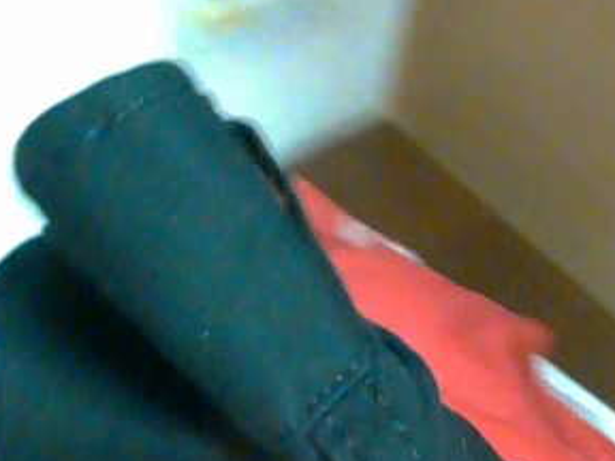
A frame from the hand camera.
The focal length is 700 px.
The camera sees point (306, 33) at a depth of 56 cm.
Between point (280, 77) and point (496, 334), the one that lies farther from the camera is point (280, 77).
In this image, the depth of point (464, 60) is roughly 57 cm.
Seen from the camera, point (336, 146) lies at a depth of 62 cm.
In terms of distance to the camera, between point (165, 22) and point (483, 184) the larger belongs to point (483, 184).
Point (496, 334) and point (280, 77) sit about 27 cm from each other.
